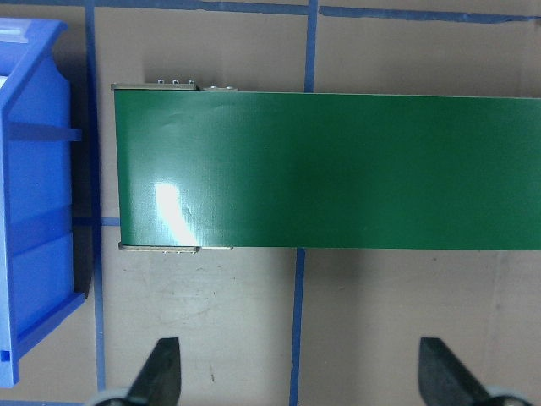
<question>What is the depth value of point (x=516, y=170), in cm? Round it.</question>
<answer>38 cm, roughly.</answer>
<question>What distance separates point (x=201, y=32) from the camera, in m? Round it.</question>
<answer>It's about 0.42 m away.</answer>
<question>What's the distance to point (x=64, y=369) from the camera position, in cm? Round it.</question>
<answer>That's 48 cm.</answer>
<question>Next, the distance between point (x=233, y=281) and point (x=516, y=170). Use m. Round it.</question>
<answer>Just about 0.32 m.</answer>
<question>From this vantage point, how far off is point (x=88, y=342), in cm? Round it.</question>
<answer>About 47 cm from the camera.</answer>
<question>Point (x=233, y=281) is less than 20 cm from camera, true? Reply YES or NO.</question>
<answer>NO.</answer>
